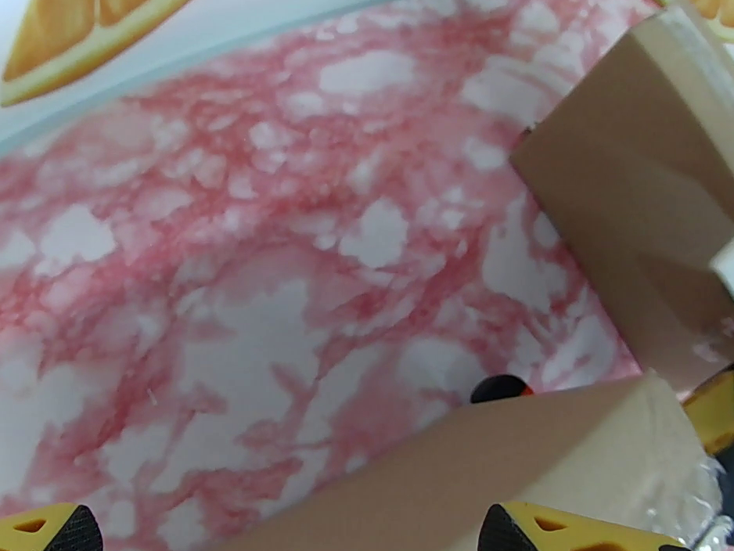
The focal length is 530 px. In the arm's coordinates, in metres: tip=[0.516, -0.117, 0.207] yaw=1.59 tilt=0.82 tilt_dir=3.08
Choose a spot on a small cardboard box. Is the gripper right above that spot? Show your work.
Small cardboard box: at (649, 166)
Going straight down, the gripper lands at: (229, 479)
Error right in the image ~ 0.237 m
Error up in the image ~ 0.156 m
Image right, in the arm's axes = (cos(yaw), sin(yaw)) = (cos(1.59), sin(1.59)) = (-0.019, 1.000)
Image up, in the arm's axes = (-sin(yaw), cos(yaw)) = (-1.000, -0.019)
Move = error right * image right + error up * image up = 0.237 * (-0.019, 1.000) + 0.156 * (-1.000, -0.019) = (-0.161, 0.234) m
Target = tip + move = (0.516, -0.117) + (-0.161, 0.234) = (0.355, 0.117) m
Distance to move = sqrt((-0.161)**2 + 0.234**2) = 0.284 m
Lined up (within 0.02 m)? 0.284 >= 0.02, so no
